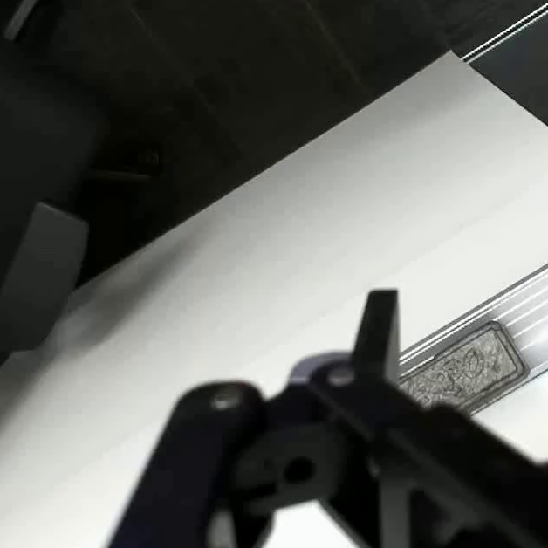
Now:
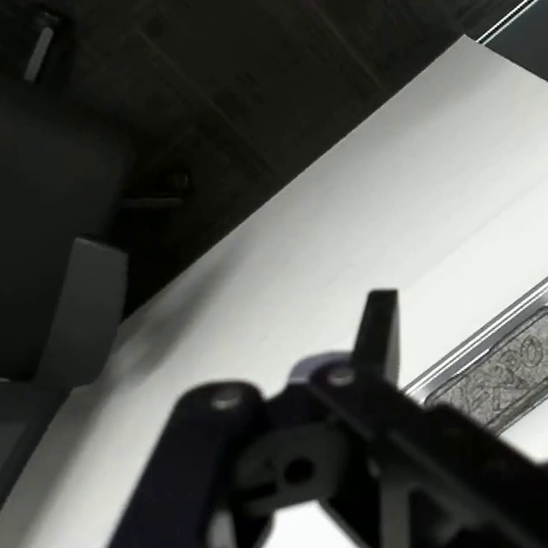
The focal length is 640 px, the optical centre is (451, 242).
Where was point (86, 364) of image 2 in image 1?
[32, 330]
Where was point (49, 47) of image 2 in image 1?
[34, 8]
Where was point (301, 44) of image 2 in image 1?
[289, 39]
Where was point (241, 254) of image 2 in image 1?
[203, 238]
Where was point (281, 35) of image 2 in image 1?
[270, 27]
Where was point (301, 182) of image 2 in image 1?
[272, 174]
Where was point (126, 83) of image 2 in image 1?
[108, 54]
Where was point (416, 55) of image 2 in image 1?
[402, 64]
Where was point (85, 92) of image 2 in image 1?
[64, 57]
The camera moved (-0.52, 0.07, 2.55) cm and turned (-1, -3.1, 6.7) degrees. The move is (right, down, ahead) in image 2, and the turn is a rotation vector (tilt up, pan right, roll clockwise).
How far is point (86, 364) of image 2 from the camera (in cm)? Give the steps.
In image 1: (32, 330)
Lens distortion: small
Without the rotation = (32, 330) rotated by (1, 3.1, -6.7) degrees = (93, 361)
Shift in x = 93 - 86 = 7 px, too small to triangulate
Depth by eye ≈ 97.8 cm
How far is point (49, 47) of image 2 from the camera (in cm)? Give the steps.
In image 1: (34, 8)
Lens distortion: small
Without the rotation = (34, 8) rotated by (1, 3.1, -6.7) degrees = (55, 50)
Shift in x = 55 - 49 = 6 px, too small to triangulate
Depth by eye ≈ 126.9 cm
